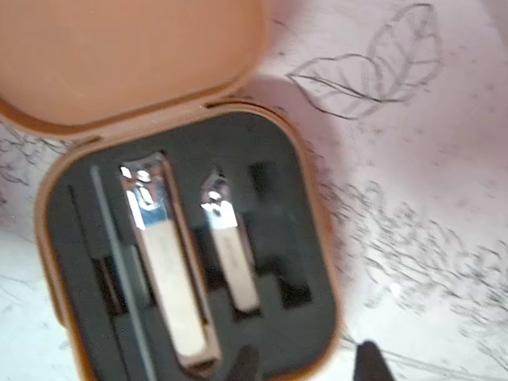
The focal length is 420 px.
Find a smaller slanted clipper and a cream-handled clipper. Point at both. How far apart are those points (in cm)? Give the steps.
Smaller slanted clipper: at (233, 249), depth ≈ 16.5 cm
Cream-handled clipper: at (147, 177), depth ≈ 16.0 cm
Difference across the image ≈ 4.2 cm
Depth difference = 16.5 - 16.0 = 0.5 cm
Total distance = sqrt(difference across the image^2 + depth difference^2) = sqrt(4.2^2 + 0.5^2) = 4.2 cm
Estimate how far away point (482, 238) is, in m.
0.179
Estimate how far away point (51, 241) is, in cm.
16.1
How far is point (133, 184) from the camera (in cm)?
16.0
